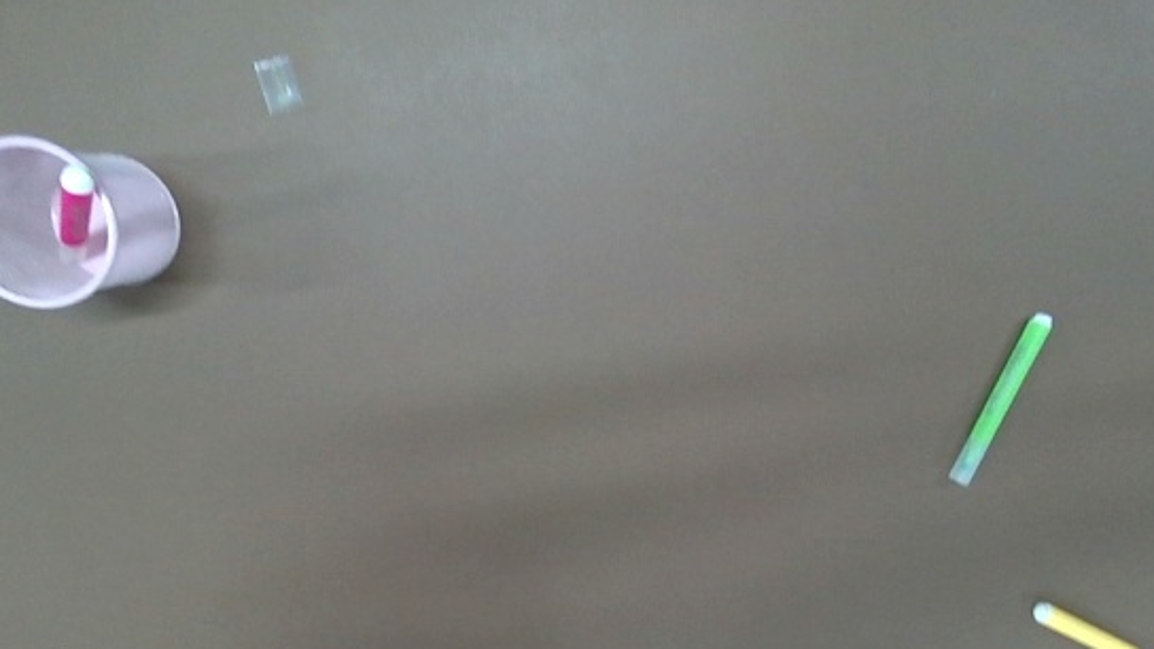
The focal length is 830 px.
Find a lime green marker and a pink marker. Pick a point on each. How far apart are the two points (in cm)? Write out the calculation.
Lime green marker: at (1034, 338), depth: about 57.7 cm
Pink marker: at (77, 185), depth: about 43.4 cm
Difference across the image: about 59.4 cm
Depth difference = 57.7 - 43.4 = 14.3 cm
Distance = sqrt(difference across the image^2 + depth difference^2) = sqrt(59.4^2 + 14.3^2) = 61.1 cm
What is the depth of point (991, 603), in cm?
64.5
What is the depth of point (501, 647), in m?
0.637
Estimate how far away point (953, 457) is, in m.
0.609
